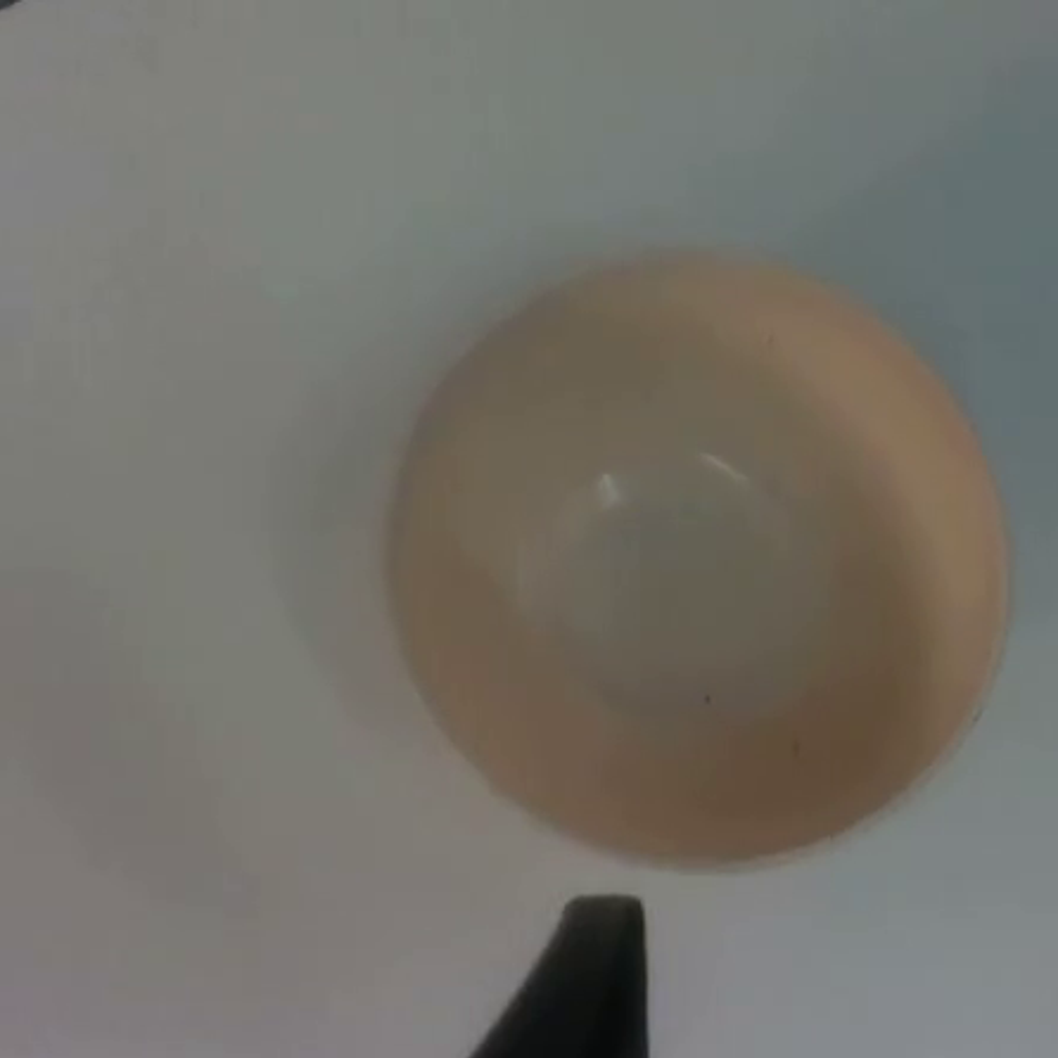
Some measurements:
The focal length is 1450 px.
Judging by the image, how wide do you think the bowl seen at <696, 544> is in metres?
Approximately 0.147 meters.

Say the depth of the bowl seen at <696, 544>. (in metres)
Approximately 0.401 meters.

